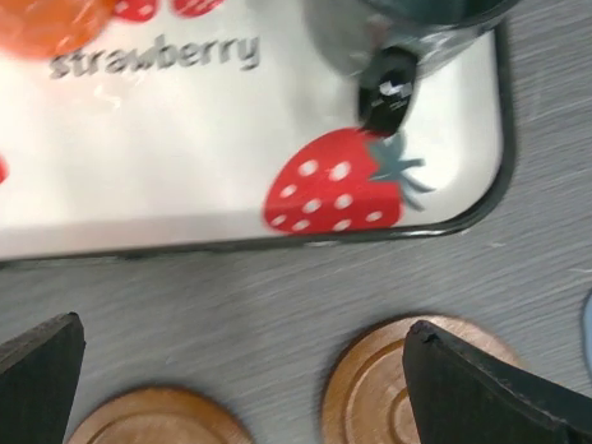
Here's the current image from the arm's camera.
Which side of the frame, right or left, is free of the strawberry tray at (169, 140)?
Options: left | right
right
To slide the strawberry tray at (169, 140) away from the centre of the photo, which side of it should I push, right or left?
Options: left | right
right
